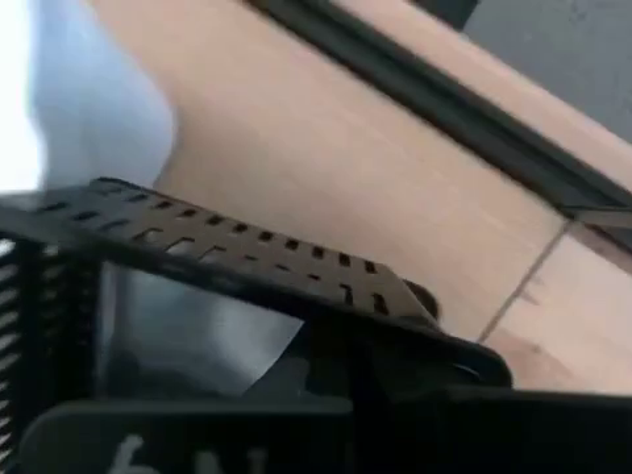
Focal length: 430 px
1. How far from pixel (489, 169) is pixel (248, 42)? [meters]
0.140
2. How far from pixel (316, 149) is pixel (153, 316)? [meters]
0.122
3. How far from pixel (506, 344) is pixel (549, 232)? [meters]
0.063
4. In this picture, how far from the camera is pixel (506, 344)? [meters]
0.233
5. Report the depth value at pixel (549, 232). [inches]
8.9
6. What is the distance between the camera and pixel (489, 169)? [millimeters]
223
